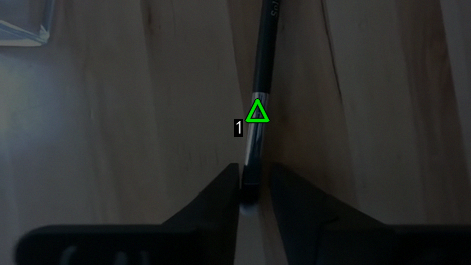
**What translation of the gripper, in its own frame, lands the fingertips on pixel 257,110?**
2 mm to the left, 33 mm up and 7 mm back to get there.

